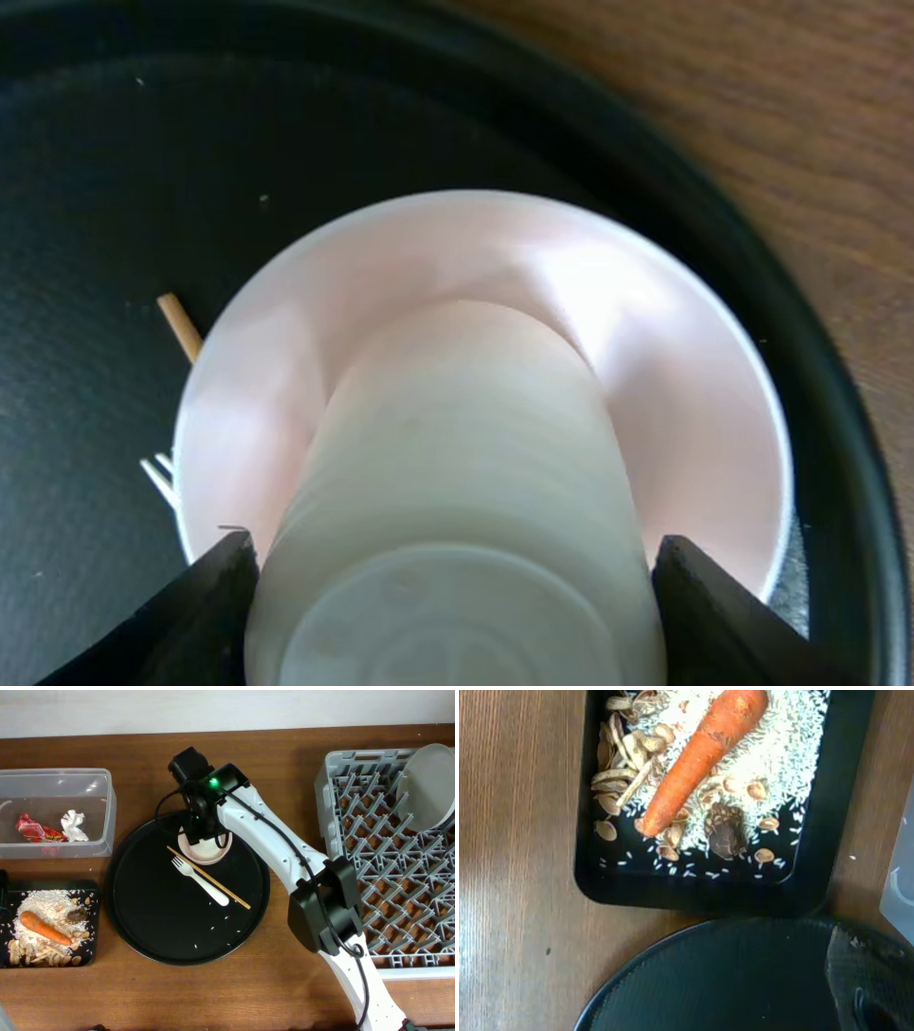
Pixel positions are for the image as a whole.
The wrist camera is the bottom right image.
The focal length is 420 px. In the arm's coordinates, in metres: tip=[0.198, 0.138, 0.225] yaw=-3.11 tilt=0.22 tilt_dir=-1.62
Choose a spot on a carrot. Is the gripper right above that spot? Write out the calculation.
Carrot: pixel (698, 754)
Where the gripper would land: (620, 773)
Offset right in the image ≈ 0.054 m
Offset up in the image ≈ 0.018 m
Image right, in the arm's axes = (cos(yaw), sin(yaw)) = (cos(-3.11), sin(-3.11)) = (-1.000, -0.032)
Image up, in the arm's axes = (-sin(yaw), cos(yaw)) = (0.032, -1.000)
Move = offset right × image right + offset up × image up = 0.054 × (-1.000, -0.032) + 0.018 × (0.032, -1.000) = (-0.053, -0.020) m
Target = tip + move = (0.198, 0.138) + (-0.053, -0.020) = (0.145, 0.118) m
Distance to move = √((-0.053)² + (-0.020)²) = 0.057 m
Lined up (within 0.02 m)? 0.057 ≥ 0.02, so no
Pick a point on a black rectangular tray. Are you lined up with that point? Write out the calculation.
Black rectangular tray: pixel (732, 884)
Where the gripper would land: (620, 773)
Offset right in the image ≈ 0.093 m
Offset up in the image ≈ -0.093 m
Image right, in the arm's axes = (cos(yaw), sin(yaw)) = (cos(-3.11), sin(-3.11)) = (-1.000, -0.032)
Image up, in the arm's axes = (-sin(yaw), cos(yaw)) = (0.032, -1.000)
Move = offset right × image right + offset up × image up = 0.093 × (-1.000, -0.032) + (-0.093) × (0.032, -1.000) = (-0.096, 0.090) m
Target = tip + move = (0.198, 0.138) + (-0.096, 0.090) = (0.102, 0.228) m
Distance to move = √((-0.096)² + 0.090²) = 0.132 m
Lined up (within 0.02 m)? 0.132 ≥ 0.02, so no
